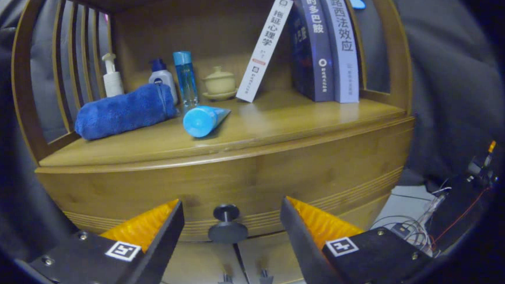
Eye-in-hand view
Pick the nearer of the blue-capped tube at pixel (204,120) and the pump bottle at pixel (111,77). blue-capped tube
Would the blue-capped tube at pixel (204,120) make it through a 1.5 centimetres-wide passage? No
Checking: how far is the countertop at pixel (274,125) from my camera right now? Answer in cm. 20.6
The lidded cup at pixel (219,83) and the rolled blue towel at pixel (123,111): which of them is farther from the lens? lidded cup
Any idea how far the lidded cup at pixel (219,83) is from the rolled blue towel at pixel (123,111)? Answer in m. 0.210
